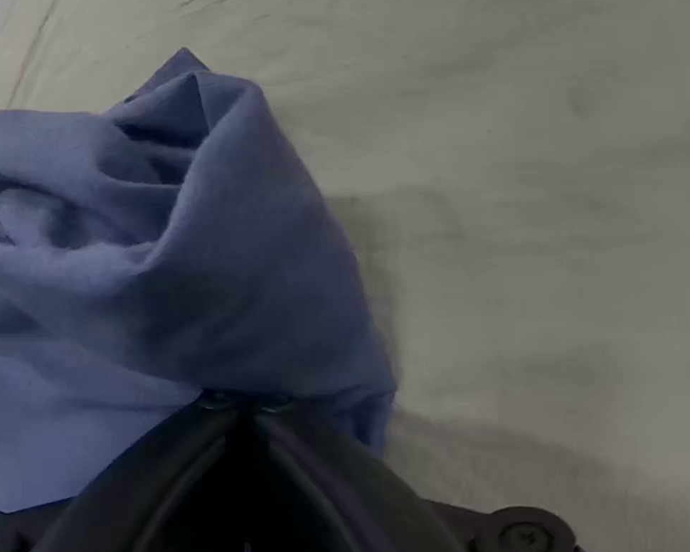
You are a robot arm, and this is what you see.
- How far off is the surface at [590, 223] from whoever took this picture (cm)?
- Roughly 9.4 centimeters from the viewpoint.
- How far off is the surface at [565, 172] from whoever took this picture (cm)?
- Roughly 9.8 centimeters from the viewpoint.
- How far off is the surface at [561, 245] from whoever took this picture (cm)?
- Roughly 9.7 centimeters from the viewpoint.
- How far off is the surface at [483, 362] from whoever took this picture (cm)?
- Roughly 10.1 centimeters from the viewpoint.
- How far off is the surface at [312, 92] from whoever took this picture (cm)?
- Roughly 13.5 centimeters from the viewpoint.
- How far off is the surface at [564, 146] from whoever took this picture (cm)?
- Roughly 9.9 centimeters from the viewpoint.
